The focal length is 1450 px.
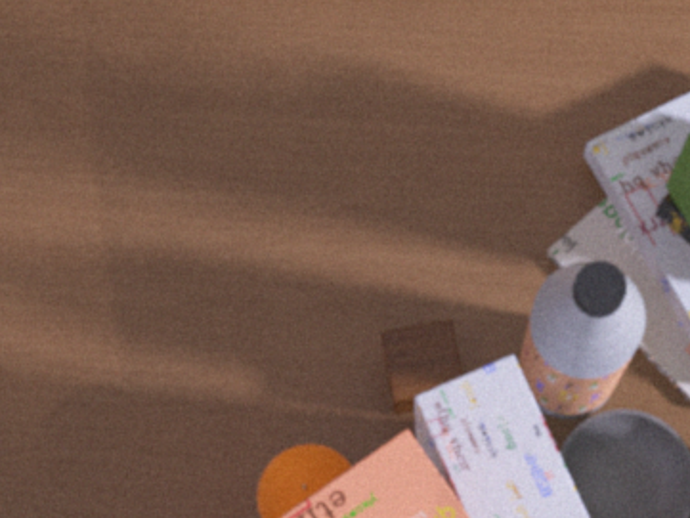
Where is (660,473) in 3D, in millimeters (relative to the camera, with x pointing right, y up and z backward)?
(213, -146, -970)

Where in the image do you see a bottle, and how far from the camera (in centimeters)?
(580, 337), 83.4 centimeters

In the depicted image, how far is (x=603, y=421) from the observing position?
96.9cm

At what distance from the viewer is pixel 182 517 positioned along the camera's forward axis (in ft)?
3.23

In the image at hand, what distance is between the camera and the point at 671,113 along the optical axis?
3.333 ft

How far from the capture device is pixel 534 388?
3.142ft

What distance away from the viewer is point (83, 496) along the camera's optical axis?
0.99m

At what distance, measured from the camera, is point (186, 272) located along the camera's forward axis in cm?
103.7

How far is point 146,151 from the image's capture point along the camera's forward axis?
1066 millimetres

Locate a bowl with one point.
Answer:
[631,478]

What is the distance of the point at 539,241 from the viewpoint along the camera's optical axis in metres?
1.03
